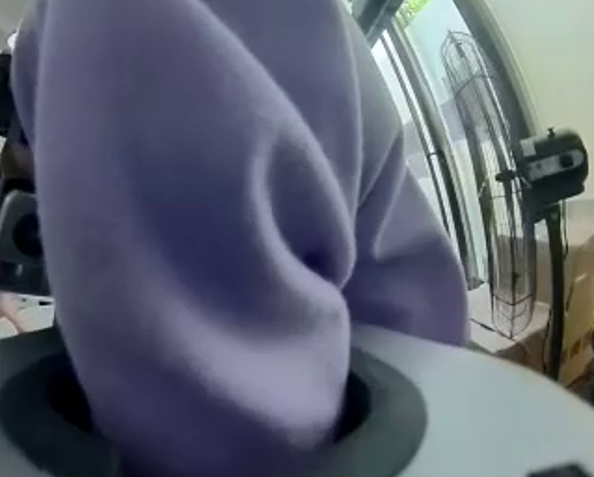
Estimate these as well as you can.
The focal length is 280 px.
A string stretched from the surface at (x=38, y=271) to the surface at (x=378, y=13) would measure 279 centimeters.
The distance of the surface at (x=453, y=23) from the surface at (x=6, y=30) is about 703 centimeters.
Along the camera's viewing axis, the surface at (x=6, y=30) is 247 centimeters out.
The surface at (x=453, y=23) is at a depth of 145 centimeters.
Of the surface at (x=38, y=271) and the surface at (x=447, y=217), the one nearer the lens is the surface at (x=38, y=271).
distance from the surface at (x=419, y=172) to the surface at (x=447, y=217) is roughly 48 centimeters
